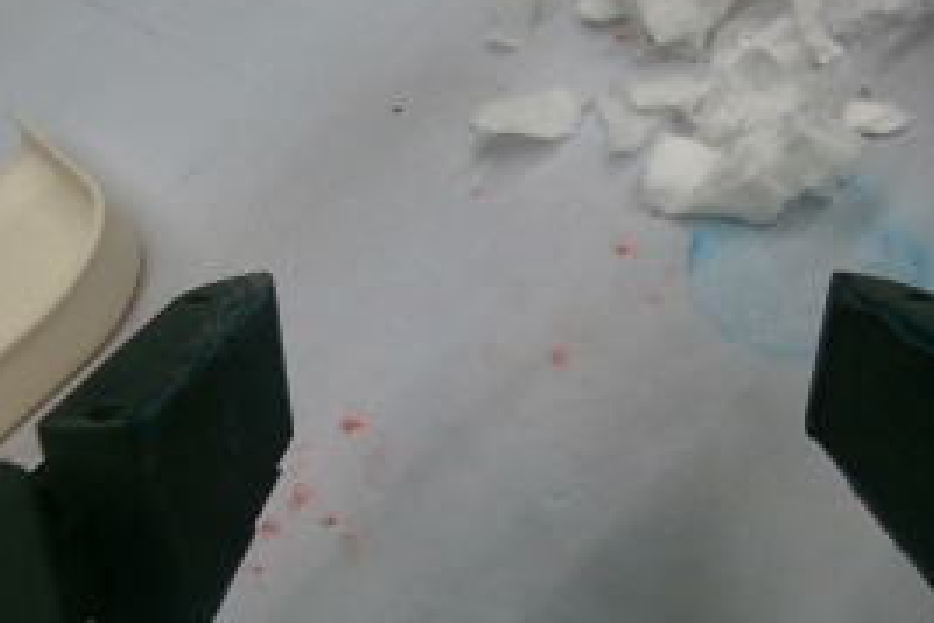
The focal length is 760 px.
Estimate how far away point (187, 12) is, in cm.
26.4
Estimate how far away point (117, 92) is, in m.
0.248
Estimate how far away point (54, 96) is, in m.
0.257
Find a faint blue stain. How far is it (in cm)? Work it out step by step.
Position in the image: (760, 271)
Edges: (695, 303), (930, 249)
Size in the image = √((930 - 695)² + (303 - 249)²) = 241 px
Actual size ≈ 4.6 cm
Distance from the camera = focal length × actual size / size in the image = 760 × 4.6 / 241 = 14.5 cm
